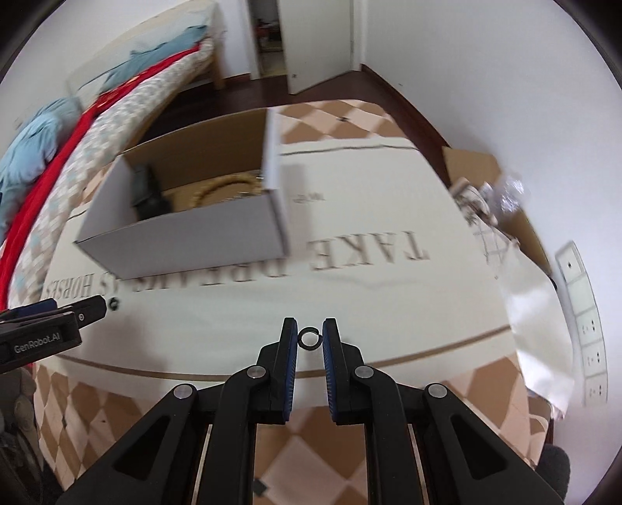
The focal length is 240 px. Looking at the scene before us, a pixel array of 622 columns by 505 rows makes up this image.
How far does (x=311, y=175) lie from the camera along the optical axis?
0.232m

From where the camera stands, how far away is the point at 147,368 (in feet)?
0.480

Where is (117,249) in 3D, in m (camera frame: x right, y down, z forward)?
(-0.151, -0.011, 0.144)

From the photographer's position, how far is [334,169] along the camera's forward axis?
23.4 cm

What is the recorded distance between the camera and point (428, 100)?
34.59 inches

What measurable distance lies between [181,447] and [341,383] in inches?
2.03

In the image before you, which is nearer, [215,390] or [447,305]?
[215,390]

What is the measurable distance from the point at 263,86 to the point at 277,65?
73.5 centimetres

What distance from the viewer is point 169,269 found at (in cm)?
18.1

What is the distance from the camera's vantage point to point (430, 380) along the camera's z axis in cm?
13.5

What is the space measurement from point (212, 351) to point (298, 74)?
165.0 centimetres

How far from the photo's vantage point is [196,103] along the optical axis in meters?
1.433

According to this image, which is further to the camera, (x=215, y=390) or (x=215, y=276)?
(x=215, y=276)

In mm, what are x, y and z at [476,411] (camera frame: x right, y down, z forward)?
(121, 107, 118)

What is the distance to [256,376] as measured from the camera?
0.227 feet

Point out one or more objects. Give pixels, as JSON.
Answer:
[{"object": "small silver ring", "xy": [310, 339]}]

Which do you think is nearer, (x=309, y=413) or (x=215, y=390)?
(x=215, y=390)

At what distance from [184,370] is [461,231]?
0.262 m
